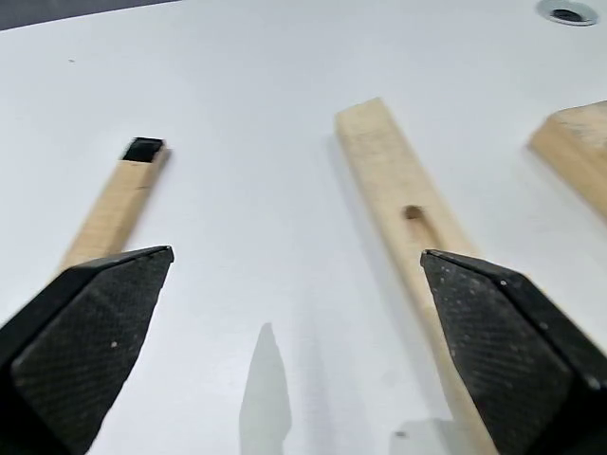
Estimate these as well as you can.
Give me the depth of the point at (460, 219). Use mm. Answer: about 171 mm
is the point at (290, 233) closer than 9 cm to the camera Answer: nope
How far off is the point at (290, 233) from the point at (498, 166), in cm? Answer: about 14.3 cm
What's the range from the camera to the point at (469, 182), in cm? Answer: about 18.3 cm
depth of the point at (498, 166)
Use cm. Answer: about 18.8 cm
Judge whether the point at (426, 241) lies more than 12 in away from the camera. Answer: nope
